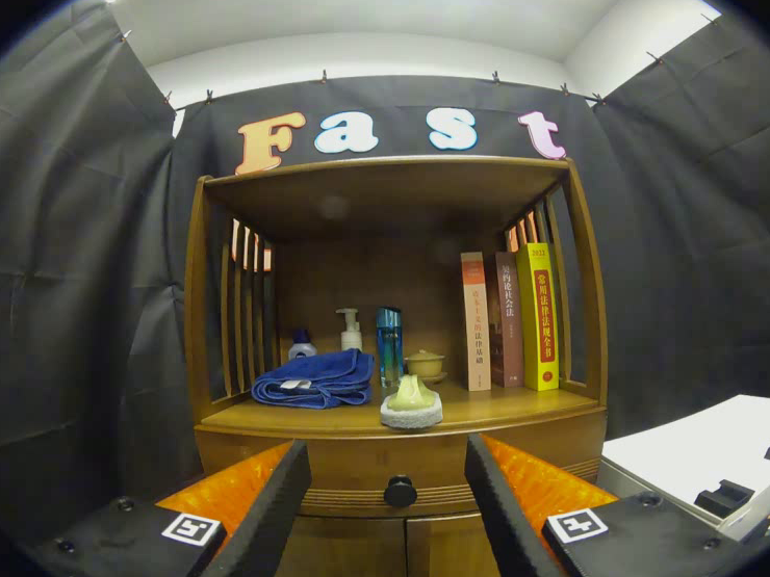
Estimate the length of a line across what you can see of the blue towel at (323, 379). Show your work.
Real span ≈ 20.6 cm
Edge pixels: (252, 389), (371, 374)
Span in the image = sqrt((371 - 252)^2 + (389 - 374)^2) = 120 px
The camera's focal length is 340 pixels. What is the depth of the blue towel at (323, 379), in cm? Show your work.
Depth = focal length * real span / span in the image = 340 * 20.6 / 120 = 58.4 cm
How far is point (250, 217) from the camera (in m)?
0.612
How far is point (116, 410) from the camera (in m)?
0.753
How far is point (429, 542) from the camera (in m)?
0.385
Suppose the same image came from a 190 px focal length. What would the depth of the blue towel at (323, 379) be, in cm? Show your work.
Depth = focal length * real span / span in the image = 190 * 20.6 / 120 = 32.6 cm
